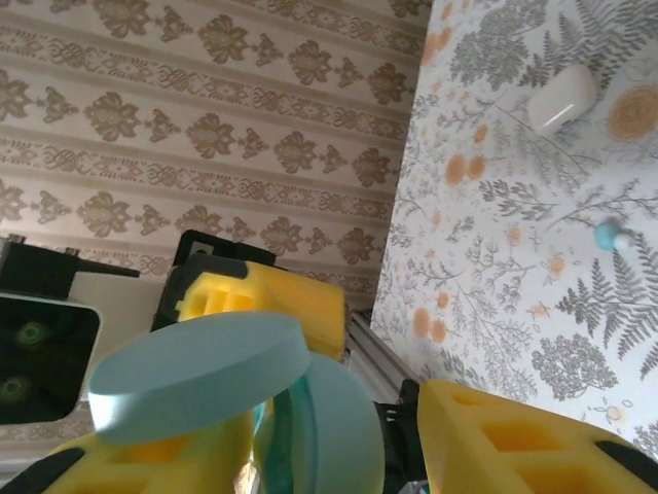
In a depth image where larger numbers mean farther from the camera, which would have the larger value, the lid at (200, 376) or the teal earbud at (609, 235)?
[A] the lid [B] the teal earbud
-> [B]
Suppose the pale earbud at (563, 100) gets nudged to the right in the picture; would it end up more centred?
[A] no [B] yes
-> [A]
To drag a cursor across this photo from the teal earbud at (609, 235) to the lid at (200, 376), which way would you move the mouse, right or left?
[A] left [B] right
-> [A]
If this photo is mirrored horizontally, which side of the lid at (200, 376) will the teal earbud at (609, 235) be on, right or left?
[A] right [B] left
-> [B]
